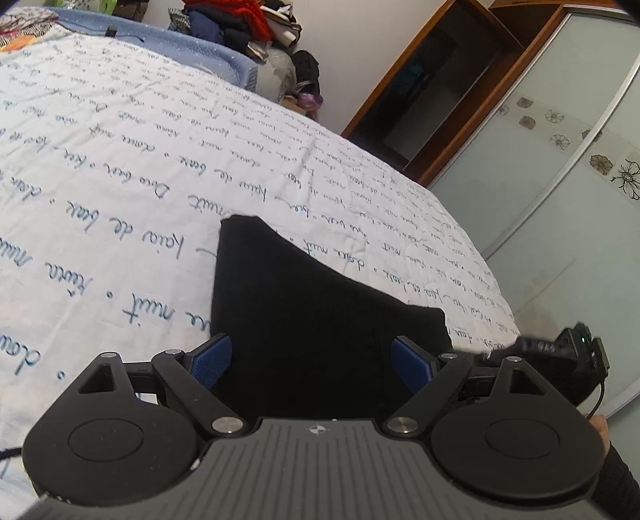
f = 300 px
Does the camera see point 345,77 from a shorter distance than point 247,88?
no
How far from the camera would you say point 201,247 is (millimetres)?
246
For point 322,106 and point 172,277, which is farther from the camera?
point 322,106
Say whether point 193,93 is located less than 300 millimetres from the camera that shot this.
no
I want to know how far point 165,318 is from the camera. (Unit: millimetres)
185
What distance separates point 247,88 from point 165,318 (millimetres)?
1100
